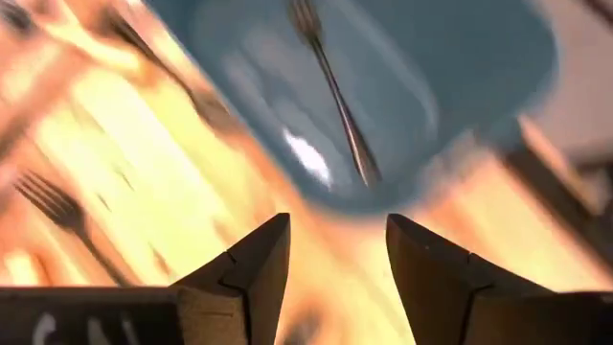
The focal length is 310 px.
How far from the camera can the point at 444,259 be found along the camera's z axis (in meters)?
0.072

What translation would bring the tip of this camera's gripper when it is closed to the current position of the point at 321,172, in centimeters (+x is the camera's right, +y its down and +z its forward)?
(-0.2, -2.0, 17.5)

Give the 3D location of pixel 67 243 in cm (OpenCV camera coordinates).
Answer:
(-21.0, 6.1, 26.6)

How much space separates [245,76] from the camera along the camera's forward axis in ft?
0.970

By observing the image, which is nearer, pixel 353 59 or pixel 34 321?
pixel 34 321

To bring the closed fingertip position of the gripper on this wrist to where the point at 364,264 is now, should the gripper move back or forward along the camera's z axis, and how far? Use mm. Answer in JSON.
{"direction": "forward", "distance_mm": 163}

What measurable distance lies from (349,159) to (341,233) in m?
0.067

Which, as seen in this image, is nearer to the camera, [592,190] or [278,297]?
[278,297]

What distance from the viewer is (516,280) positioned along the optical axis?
2.48 inches

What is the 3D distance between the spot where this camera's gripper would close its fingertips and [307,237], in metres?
0.170

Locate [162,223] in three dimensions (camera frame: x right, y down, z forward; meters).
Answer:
(-0.131, 0.044, 0.272)

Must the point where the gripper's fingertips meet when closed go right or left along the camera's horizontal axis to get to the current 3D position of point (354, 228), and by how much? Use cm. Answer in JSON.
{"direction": "right", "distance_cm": 2.8}

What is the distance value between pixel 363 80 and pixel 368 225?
13.5 cm

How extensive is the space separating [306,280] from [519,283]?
0.732ft

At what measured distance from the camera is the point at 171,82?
293mm

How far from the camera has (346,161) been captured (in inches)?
11.27

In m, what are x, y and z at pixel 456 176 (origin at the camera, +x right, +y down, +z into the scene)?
(0.134, 0.003, 0.289)

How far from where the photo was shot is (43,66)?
0.290 meters

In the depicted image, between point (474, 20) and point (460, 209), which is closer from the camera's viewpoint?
point (474, 20)

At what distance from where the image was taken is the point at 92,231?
268 mm

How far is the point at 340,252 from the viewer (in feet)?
0.898

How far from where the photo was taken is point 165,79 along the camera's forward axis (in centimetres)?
29.3

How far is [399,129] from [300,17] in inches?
5.78

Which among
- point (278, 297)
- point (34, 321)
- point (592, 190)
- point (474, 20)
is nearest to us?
point (34, 321)

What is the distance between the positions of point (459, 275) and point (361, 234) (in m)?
0.215

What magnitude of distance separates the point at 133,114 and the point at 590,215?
0.428 metres

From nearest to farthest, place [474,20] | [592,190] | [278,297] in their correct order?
[278,297]
[474,20]
[592,190]
